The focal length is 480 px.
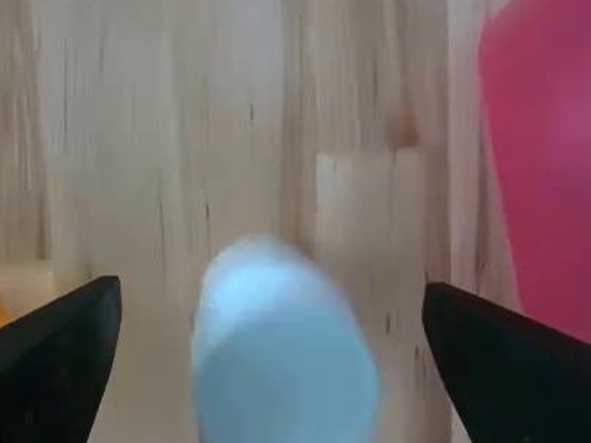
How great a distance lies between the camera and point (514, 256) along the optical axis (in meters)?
0.167

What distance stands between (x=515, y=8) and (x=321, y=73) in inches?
2.23

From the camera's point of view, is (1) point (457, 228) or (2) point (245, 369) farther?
(1) point (457, 228)

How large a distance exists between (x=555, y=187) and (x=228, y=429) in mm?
107

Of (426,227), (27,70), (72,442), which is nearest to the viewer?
(72,442)

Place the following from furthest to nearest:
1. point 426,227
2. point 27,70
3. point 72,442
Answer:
point 426,227 → point 27,70 → point 72,442

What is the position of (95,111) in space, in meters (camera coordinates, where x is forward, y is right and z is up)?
(0.142, -0.063, 0.035)

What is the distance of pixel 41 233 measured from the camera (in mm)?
144

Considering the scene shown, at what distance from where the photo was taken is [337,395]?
0.089 metres

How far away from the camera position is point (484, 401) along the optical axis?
0.091 m

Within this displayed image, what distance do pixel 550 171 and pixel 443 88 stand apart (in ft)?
0.138

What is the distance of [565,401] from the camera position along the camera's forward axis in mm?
73

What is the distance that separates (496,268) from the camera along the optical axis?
0.168 metres

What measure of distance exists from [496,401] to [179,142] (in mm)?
109

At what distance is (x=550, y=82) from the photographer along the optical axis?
0.126m

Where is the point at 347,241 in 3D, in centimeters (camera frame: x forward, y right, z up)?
(15.9, 1.6, -0.7)

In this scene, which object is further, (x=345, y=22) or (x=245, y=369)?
(x=345, y=22)

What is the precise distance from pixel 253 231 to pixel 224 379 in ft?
0.240

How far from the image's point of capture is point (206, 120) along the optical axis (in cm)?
14.8

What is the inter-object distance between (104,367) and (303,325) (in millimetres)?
41

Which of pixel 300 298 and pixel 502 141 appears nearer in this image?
pixel 300 298

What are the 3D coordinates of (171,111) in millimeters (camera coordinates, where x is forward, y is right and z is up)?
(146, -39, 35)

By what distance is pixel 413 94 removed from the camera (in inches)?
6.16
